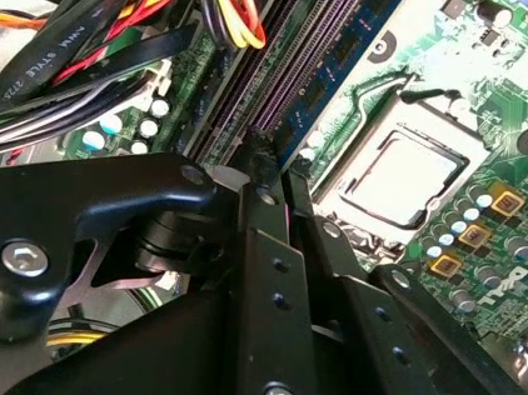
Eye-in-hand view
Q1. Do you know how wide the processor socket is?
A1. 5.5cm

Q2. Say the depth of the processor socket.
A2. 18.5cm

